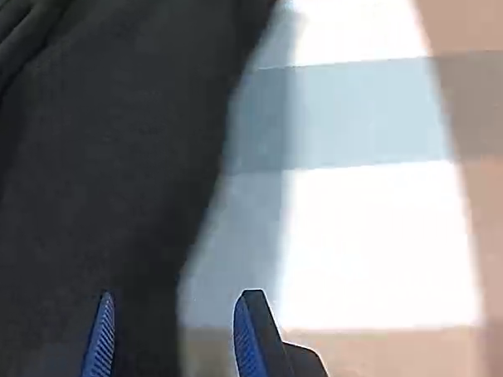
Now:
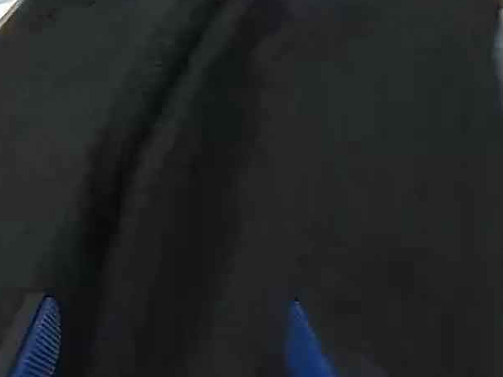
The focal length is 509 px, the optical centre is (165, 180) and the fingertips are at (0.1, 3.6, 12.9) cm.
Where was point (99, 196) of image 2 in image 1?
out of view
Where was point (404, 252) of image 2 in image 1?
[120, 243]
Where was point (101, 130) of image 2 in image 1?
out of view
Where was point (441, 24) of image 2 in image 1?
[189, 24]
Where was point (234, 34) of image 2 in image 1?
[15, 50]
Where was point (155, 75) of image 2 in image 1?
out of view
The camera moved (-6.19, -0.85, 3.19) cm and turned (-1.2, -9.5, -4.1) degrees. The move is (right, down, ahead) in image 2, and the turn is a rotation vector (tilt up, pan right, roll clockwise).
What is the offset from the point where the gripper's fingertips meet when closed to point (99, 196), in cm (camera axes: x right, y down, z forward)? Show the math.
Same point in image 1: out of view, so can't triangulate
Depth ~ 21.0 cm
Right of the camera = (x - centre x) * depth / focal length = (99 - 165) * 21.0 / 509 = -2.7 cm
Down from the camera = (y - centre y) * depth / focal length = (196 - 180) * 21.0 / 509 = 0.7 cm
Offset = (right, down, depth) - fingertips = (-2.7, 0.7, 21.0) - (0.1, 3.6, 12.9) = (-2.8, -2.9, 8.1) cm
If I closed now, would that point be between the fingertips? no
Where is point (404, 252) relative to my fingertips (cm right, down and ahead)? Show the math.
Same point in image 1: (120, 243)
Lens distortion: too large to triangulate
Depth ~ 15.1 cm
Right of the camera ~ 7.8 cm
Down from the camera ~ 2.3 cm
Offset = (right, down, depth) - fingertips = (7.8, 2.3, 15.1) - (0.1, 3.6, 12.9) = (7.7, -1.3, 2.2) cm
If I closed now, would that point be between the fingertips? no
